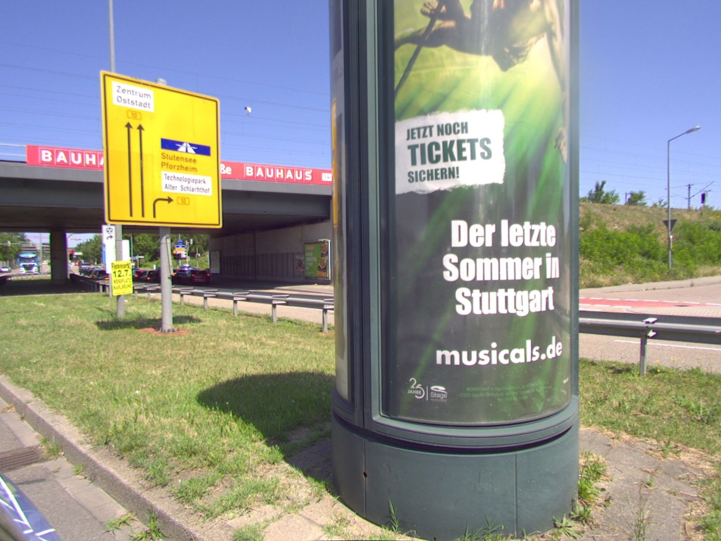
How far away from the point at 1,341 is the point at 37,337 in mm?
606

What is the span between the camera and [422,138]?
2105mm

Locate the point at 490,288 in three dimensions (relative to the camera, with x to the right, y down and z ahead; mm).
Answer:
(625, 82, 2144)

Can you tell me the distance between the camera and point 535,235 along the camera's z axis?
2188 millimetres

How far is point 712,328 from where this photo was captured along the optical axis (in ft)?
16.2

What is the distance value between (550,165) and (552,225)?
29cm

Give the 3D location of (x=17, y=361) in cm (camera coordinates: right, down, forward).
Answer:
(-499, 129, 661)

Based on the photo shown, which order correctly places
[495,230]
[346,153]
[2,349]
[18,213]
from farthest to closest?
1. [18,213]
2. [2,349]
3. [346,153]
4. [495,230]

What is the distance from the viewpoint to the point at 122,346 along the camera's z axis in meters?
7.87

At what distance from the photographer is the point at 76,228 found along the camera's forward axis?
128ft

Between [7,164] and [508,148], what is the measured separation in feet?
95.7

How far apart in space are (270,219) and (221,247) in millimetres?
20102

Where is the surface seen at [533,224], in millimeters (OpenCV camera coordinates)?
(845, -219, 2177)

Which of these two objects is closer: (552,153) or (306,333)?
(552,153)

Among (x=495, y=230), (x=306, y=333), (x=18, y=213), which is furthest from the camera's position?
(x=18, y=213)

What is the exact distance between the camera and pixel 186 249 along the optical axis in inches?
3015

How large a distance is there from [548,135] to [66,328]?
11.5m

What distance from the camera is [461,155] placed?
6.98ft

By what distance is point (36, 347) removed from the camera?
756 centimetres

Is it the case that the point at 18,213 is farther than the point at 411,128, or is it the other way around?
the point at 18,213

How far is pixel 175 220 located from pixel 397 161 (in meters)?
9.05

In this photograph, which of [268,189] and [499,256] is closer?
[499,256]

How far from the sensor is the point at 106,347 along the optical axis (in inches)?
303
